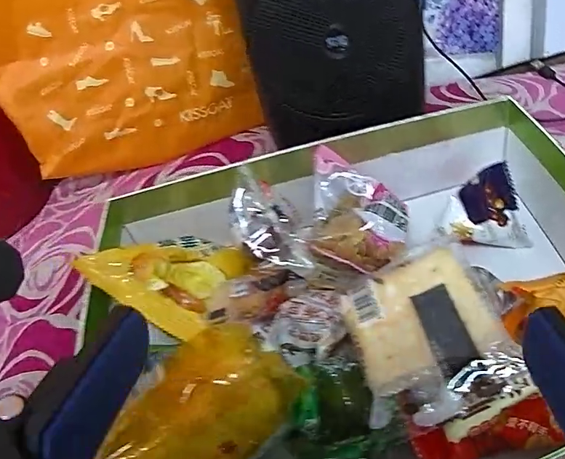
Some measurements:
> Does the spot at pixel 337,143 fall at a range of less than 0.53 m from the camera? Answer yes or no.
yes
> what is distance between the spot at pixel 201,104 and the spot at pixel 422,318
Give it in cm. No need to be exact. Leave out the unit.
29
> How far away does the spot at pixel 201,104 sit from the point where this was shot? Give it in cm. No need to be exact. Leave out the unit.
40
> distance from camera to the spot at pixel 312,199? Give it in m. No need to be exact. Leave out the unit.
0.30
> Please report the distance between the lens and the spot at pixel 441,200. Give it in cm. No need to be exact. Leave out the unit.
30
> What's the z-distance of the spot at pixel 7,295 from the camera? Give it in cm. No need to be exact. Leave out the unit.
12
